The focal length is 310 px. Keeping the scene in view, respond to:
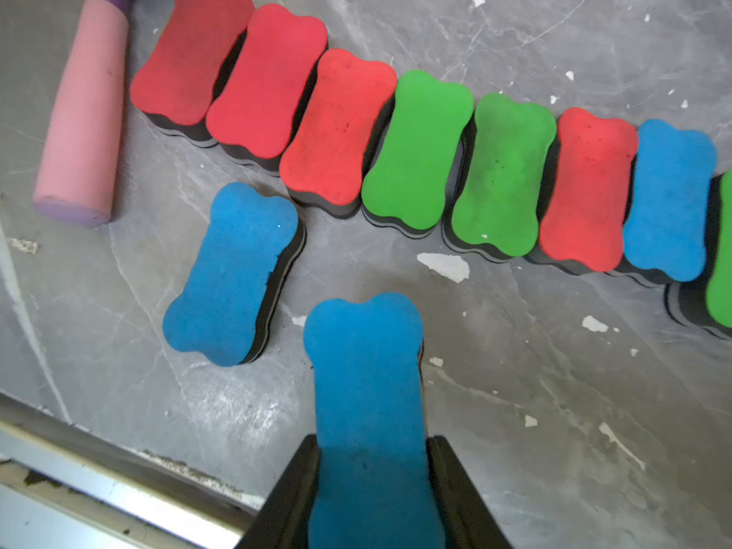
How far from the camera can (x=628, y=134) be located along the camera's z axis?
0.14 metres

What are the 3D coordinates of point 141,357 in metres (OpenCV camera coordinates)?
(-0.105, 0.036, 0.145)

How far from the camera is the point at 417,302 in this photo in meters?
0.15

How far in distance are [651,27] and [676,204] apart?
0.364ft

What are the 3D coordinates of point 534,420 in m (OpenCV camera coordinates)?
(0.079, 0.064, 0.144)

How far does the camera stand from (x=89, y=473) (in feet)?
0.45

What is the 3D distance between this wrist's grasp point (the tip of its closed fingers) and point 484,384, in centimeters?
7.5

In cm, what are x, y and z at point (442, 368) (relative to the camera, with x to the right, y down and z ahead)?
(3.7, 4.2, 14.6)

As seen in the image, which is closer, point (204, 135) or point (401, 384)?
point (401, 384)

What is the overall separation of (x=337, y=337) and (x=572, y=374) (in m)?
0.12

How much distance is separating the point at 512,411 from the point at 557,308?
0.170ft

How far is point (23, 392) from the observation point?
0.14 m

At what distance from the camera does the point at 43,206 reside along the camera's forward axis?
13.2cm

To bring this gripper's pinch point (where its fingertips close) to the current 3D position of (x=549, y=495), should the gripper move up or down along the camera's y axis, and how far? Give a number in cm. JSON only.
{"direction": "down", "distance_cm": 4.4}

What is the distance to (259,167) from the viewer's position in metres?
0.16

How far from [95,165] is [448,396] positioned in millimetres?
189

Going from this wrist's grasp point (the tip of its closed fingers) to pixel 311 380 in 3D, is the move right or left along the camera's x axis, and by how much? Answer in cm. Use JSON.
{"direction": "left", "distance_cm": 2.7}

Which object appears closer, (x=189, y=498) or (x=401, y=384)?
(x=401, y=384)

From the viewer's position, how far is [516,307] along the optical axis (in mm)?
151

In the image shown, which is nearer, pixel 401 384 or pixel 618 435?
pixel 401 384

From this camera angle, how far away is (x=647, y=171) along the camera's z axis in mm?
143

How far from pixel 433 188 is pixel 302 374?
3.95 inches

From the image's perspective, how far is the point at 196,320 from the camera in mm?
129

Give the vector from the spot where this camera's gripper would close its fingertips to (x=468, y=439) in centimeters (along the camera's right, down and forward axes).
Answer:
(4.6, 2.0, 4.8)

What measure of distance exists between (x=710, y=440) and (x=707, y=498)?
0.03 meters
